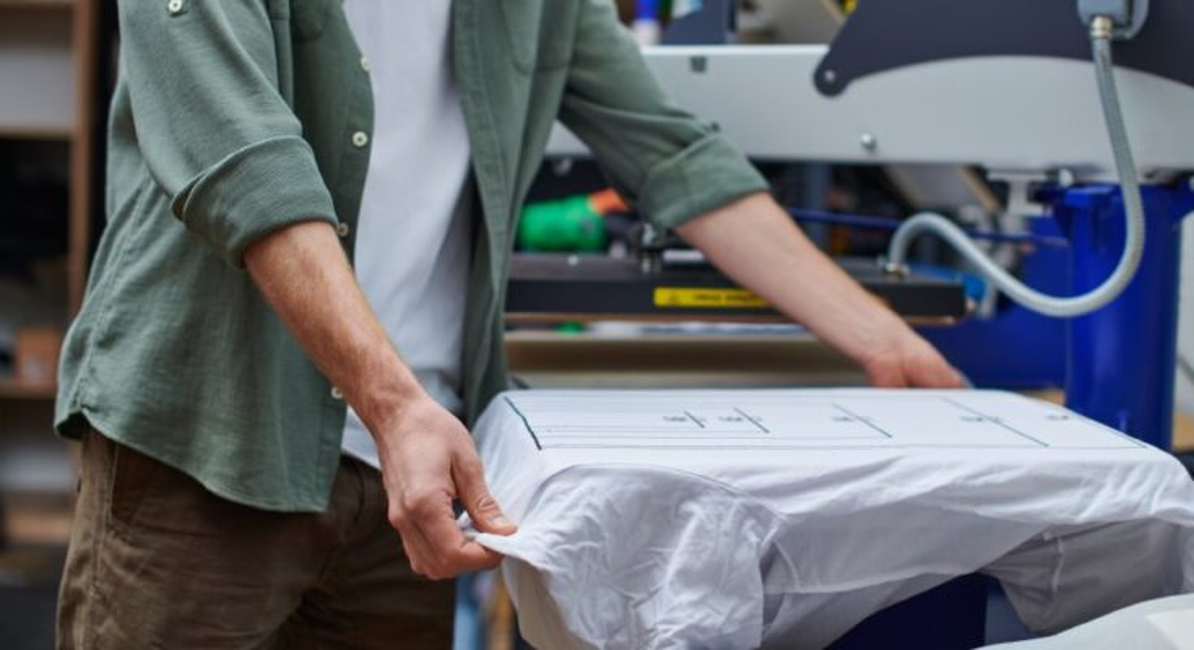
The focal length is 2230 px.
Tip to tip, the yellow warning label measures about 0.15 m.
The yellow warning label appears at a camera distance of 2.93 m.
